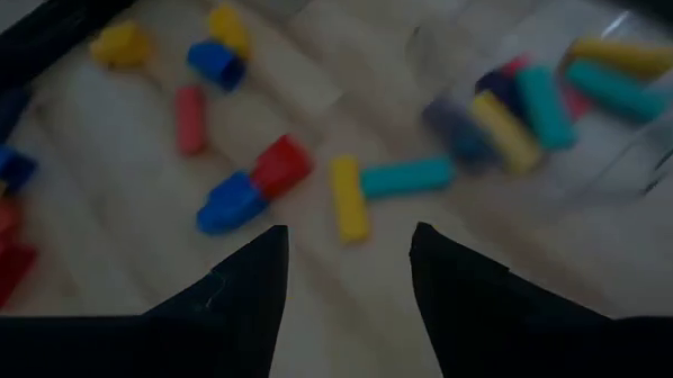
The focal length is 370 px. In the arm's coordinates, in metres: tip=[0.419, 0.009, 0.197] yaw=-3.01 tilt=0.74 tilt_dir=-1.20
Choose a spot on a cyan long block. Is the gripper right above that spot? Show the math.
Cyan long block: pixel (636, 102)
Where the gripper would land: (381, 286)
Error right in the picture ≈ 0.214 m
Error up in the picture ≈ 0.142 m
Picture right, in the arm's axes = (cos(yaw), sin(yaw)) = (cos(-3.01), sin(-3.01)) = (-0.991, -0.131)
Picture up, in the arm's axes = (-sin(yaw), cos(yaw)) = (0.131, -0.991)
Move = error right · picture right + error up · picture up = 0.214 · (-0.991, -0.131) + 0.142 · (0.131, -0.991) = (-0.193, -0.169) m
New position = tip + move = (0.419, 0.009) + (-0.193, -0.169) = (0.226, -0.160) m
Distance to move = √((-0.193)² + (-0.169)²) = 0.257 m
Lined up (within 0.02 m)? 0.257 ≥ 0.02, so no
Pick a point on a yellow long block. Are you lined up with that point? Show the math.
Yellow long block: pixel (353, 225)
Where the gripper would land: (381, 286)
Error right in the picture ≈ -0.019 m
Error up in the picture ≈ 0.048 m
Picture right, in the arm's axes = (cos(yaw), sin(yaw)) = (cos(-3.01), sin(-3.01)) = (-0.991, -0.131)
Picture up, in the arm's axes = (-sin(yaw), cos(yaw)) = (0.131, -0.991)
Move = error right · picture right + error up · picture up = -0.019 · (-0.991, -0.131) + 0.048 · (0.131, -0.991) = (0.025, -0.045) m
New position = tip + move = (0.419, 0.009) + (0.025, -0.045) = (0.444, -0.036) m
Distance to move = √(0.025² + (-0.045)²) = 0.051 m
Lined up (within 0.02 m)? 0.051 ≥ 0.02, so no
